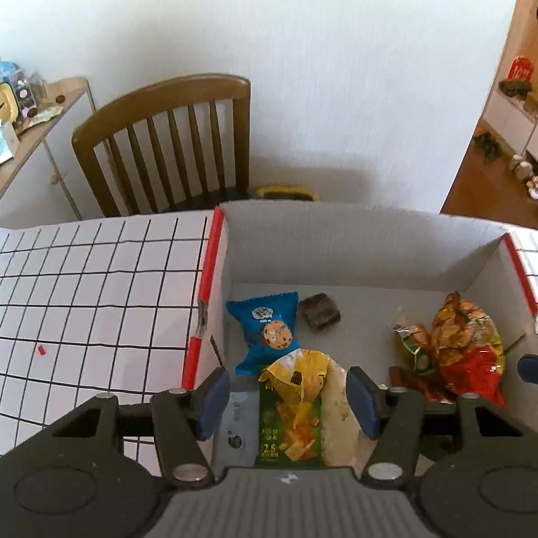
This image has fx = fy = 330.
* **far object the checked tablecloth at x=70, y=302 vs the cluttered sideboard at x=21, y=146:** cluttered sideboard
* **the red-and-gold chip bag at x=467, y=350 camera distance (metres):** 0.237
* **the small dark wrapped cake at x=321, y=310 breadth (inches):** 1.4
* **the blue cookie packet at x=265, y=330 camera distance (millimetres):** 277
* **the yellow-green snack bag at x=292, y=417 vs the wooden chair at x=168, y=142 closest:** yellow-green snack bag
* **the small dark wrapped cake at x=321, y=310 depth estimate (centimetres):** 31.5
